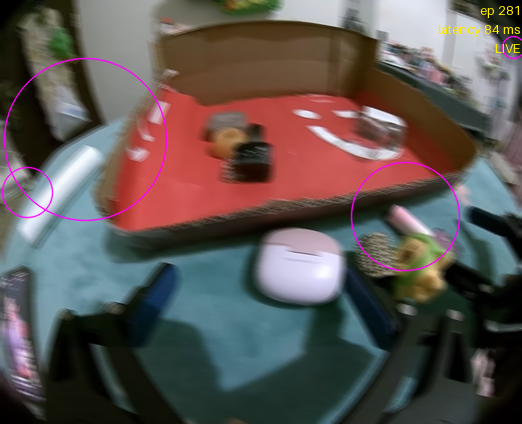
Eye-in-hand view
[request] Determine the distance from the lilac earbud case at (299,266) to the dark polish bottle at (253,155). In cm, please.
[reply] approx. 10.2 centimetres
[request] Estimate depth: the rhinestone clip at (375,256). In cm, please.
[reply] approx. 10.7 centimetres
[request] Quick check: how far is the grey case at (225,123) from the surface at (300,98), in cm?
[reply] approx. 16.8 centimetres
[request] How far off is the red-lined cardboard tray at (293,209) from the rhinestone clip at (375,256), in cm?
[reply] approx. 6.1 centimetres
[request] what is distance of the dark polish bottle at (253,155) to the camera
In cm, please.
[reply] approx. 16.5 centimetres
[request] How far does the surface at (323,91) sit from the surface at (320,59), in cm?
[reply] approx. 6.3 centimetres
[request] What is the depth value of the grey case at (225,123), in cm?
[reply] approx. 21.4 centimetres
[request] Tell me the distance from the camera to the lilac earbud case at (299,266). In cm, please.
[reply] approx. 10.0 centimetres
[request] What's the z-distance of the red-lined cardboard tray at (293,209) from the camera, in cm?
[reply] approx. 10.6 centimetres
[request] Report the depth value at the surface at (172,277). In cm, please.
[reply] approx. 9.9 centimetres
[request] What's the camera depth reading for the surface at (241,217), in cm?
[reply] approx. 10.4 centimetres
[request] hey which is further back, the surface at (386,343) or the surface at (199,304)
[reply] the surface at (199,304)
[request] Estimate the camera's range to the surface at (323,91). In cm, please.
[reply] approx. 31.0 centimetres
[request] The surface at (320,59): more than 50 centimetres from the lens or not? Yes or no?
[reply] no
